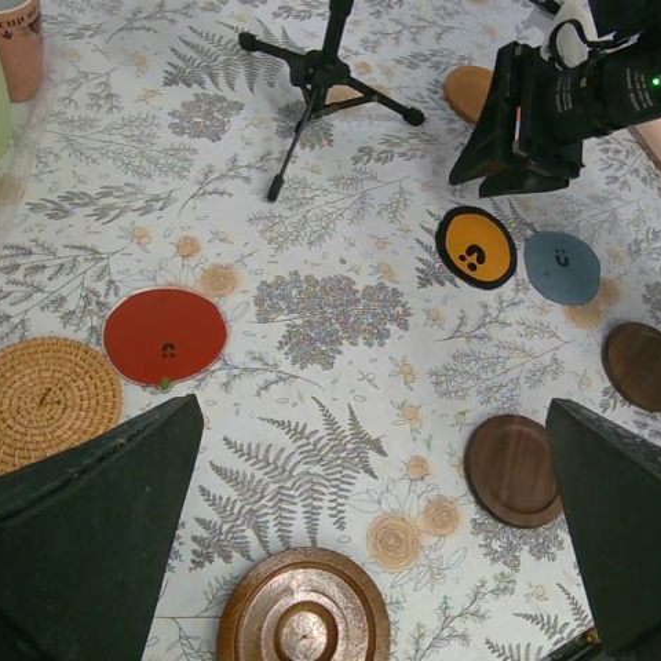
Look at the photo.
Q: What is the depth gap between the gripper fingertips and the woven coaster at pixel column 43, row 393, along the approach direction only? Tell me briefly.
A: Approximately 14.2 centimetres.
Q: Give the lateral move that would center the gripper on the woven coaster at pixel column 43, row 393. Tell me briefly.
A: 22.3 centimetres left to line up with the woven coaster at pixel column 43, row 393.
